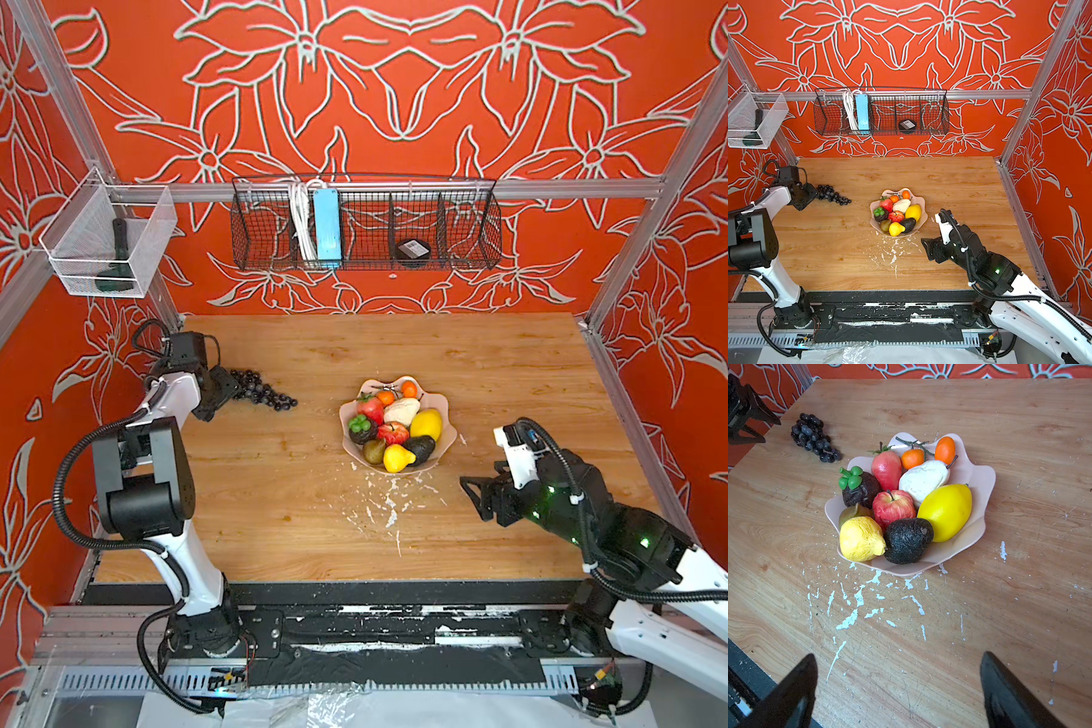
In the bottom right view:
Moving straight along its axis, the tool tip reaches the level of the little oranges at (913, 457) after 0.305 meters.
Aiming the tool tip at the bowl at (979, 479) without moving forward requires 0.122 meters right and 0.028 meters up.
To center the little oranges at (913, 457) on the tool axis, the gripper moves 0.027 meters right and 0.050 meters up.
